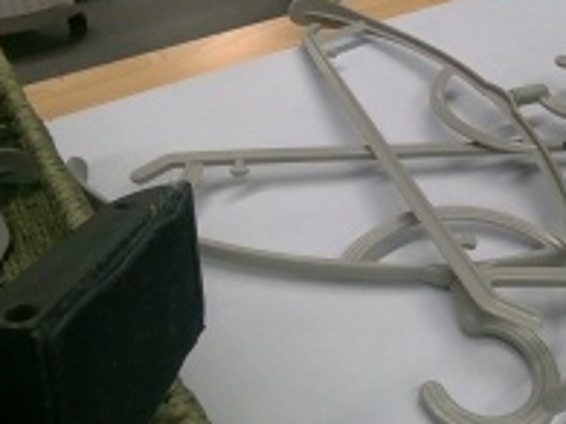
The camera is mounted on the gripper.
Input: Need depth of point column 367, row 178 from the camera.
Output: 38.3 cm
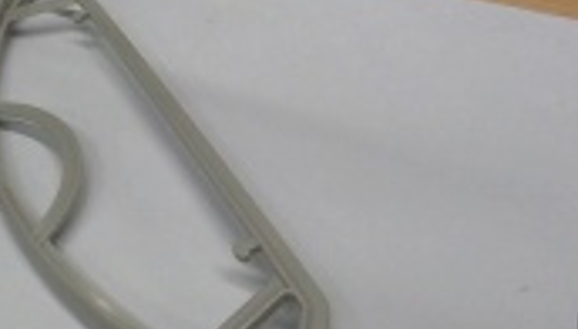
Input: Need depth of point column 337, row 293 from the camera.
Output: 29.8 cm
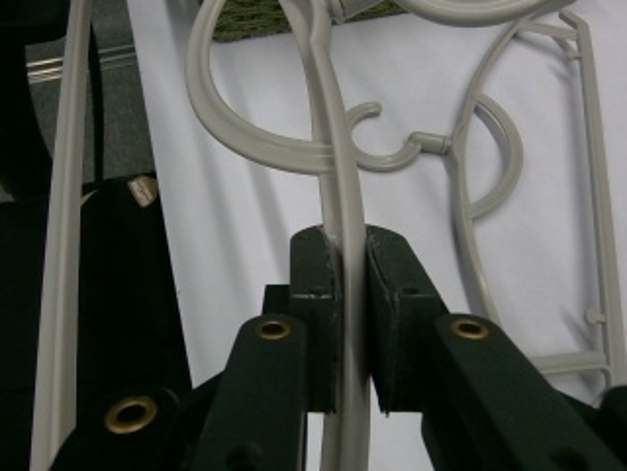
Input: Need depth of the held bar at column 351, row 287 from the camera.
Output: 9.4 cm
